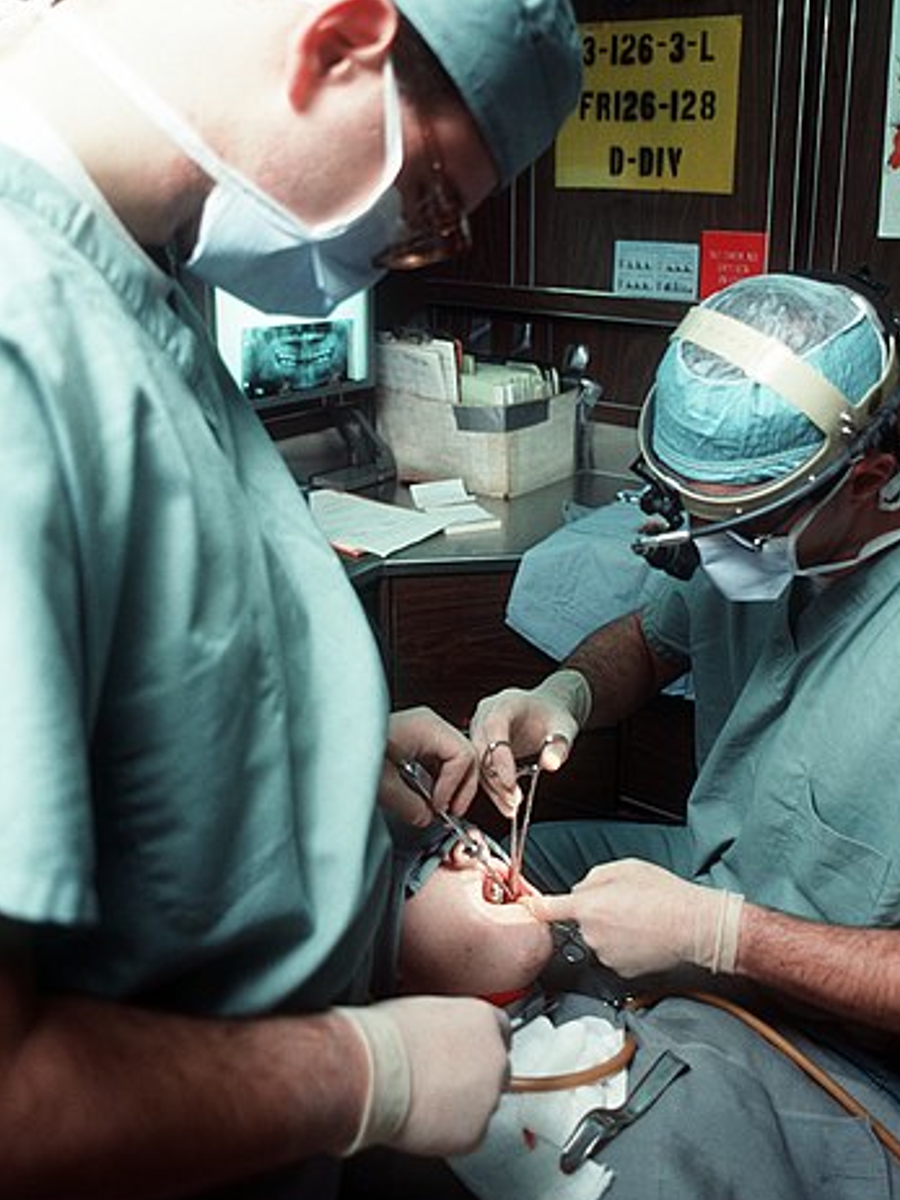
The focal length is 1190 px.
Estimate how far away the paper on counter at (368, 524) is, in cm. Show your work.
Opposite edges: (308, 499), (442, 532)
True span ~ 31.1 cm
Span in the image = sqrt((442 - 308)**2 + (532 - 499)**2) = 138 px
Depth = focal length * true span / span in the image = 1190 * 31.1 / 138 = 268.2 cm
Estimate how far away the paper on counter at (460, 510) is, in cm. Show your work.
Opposite edges: (409, 486), (500, 525)
True span ~ 23.6 cm
Span in the image = sqrt((500 - 409)**2 + (525 - 486)**2) = 99 px
Depth = focal length * true span / span in the image = 1190 * 23.6 / 99 = 283.7 cm
